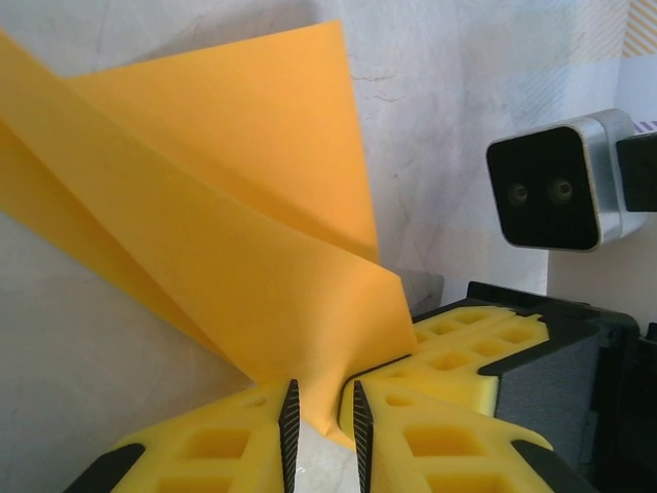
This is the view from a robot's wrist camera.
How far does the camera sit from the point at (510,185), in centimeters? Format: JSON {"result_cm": 15}
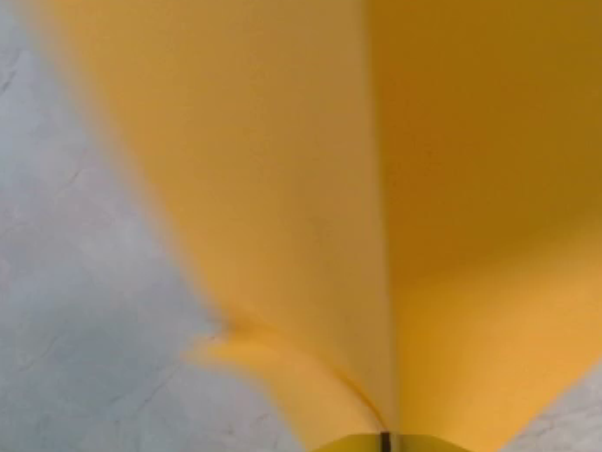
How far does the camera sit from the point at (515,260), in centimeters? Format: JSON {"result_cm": 12}
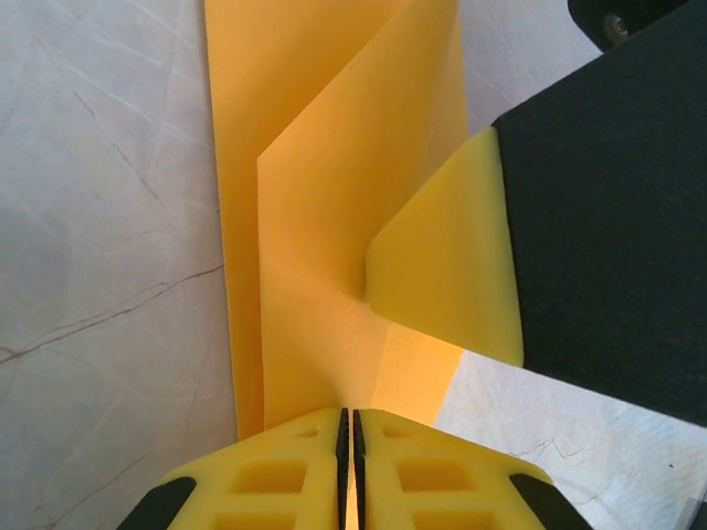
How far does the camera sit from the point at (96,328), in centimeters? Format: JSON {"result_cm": 8}
